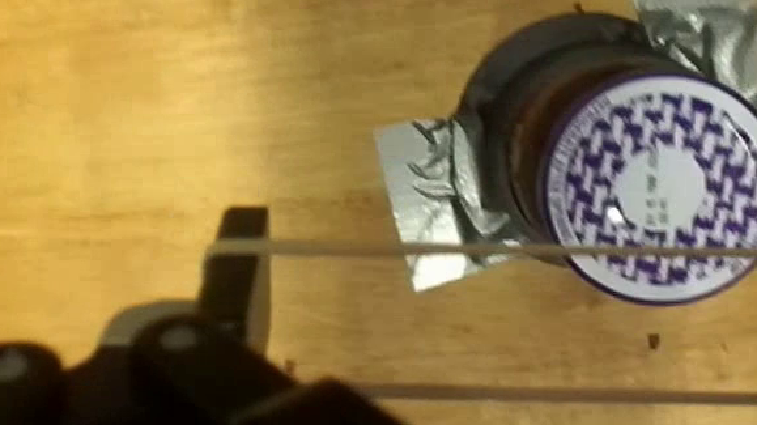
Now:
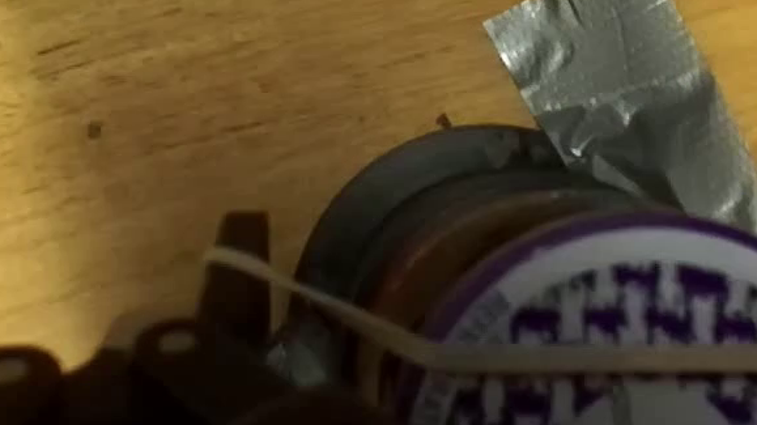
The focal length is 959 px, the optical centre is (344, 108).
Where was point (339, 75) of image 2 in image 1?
out of view
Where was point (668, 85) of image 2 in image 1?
[732, 7]
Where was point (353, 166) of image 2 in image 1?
[514, 27]
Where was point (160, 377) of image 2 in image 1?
on the gripper
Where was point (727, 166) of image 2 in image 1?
out of view
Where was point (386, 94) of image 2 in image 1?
out of view
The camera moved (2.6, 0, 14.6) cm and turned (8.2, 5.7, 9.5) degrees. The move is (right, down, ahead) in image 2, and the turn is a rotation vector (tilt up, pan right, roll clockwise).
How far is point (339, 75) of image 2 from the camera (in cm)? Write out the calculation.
Match in image 1: out of view, so can't triangulate
Estimated depth ≈ 25.2 cm
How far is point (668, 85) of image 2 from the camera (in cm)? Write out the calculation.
Match in image 1: (732, 7)
Lens distortion: small
Corrected for the turn = (732, 7) rotated by (-8.2, -5.7, -9.5) degrees = (613, 93)
Shift in x = 613 - 668 = -55 px
Pixels from centre = 613 - 344 = 269 px
Depth = (focal length * move right - pixels from centre * move ahead) / shift = (959 * 2.6 - 269 * 14.6) / (-55) = (2493.4 - 3927.4) / (-55) = -1434 / (-55) = 26.1 cm
